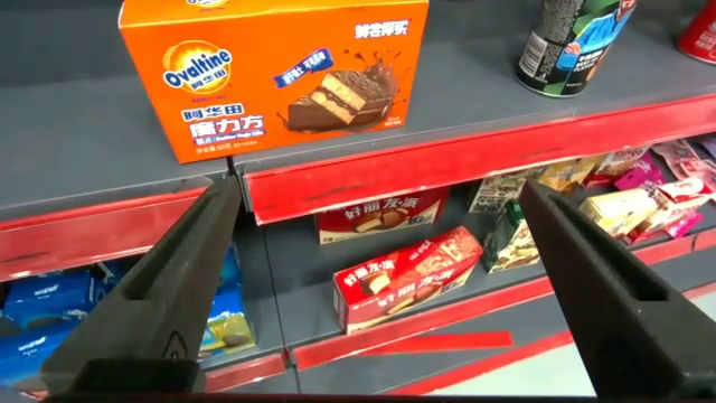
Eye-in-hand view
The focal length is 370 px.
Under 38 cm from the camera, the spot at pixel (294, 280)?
no
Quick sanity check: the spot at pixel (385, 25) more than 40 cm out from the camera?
no
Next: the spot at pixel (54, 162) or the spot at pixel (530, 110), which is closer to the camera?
the spot at pixel (54, 162)
